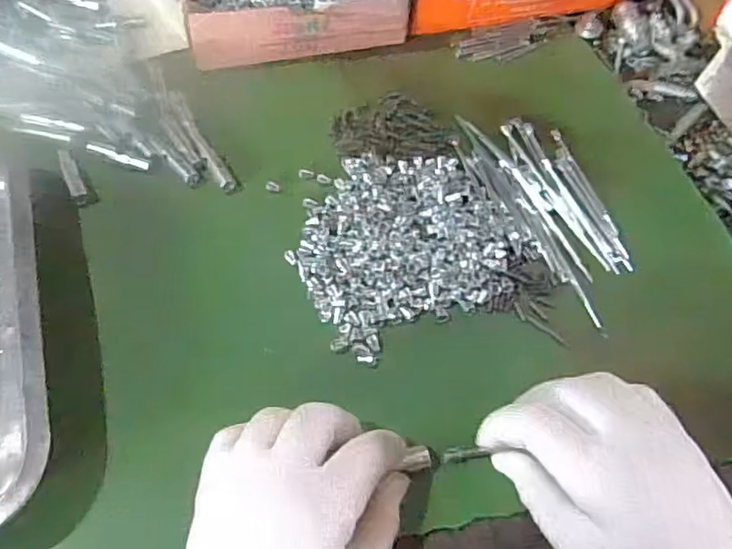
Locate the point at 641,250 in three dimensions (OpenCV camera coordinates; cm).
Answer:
(17.3, -1.7, 40.5)

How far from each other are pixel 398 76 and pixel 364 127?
0.07 meters

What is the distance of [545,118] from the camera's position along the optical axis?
0.45 m

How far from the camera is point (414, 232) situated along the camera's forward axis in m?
0.40

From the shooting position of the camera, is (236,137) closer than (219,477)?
No

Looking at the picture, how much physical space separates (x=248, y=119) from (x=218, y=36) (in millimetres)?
69

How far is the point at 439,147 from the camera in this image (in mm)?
434

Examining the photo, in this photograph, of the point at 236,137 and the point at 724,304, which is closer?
the point at 724,304

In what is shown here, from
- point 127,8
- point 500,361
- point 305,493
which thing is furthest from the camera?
point 127,8

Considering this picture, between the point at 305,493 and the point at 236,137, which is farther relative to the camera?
the point at 236,137

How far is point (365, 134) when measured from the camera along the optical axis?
17.12 inches

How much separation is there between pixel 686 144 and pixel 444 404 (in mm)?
268

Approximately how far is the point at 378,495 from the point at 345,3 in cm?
33.8

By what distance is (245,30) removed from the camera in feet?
1.44

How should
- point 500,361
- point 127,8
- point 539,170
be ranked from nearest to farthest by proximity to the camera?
1. point 500,361
2. point 539,170
3. point 127,8

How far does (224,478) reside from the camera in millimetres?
286

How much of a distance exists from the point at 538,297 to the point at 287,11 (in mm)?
268

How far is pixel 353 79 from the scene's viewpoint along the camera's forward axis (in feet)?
1.53

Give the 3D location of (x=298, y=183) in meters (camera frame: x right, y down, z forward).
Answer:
(-0.048, -0.065, 0.419)

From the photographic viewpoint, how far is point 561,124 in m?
0.46

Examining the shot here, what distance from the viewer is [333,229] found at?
395 millimetres

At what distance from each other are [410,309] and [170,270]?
157 mm

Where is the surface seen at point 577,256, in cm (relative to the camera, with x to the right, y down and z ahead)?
(13.3, -1.3, 40.1)
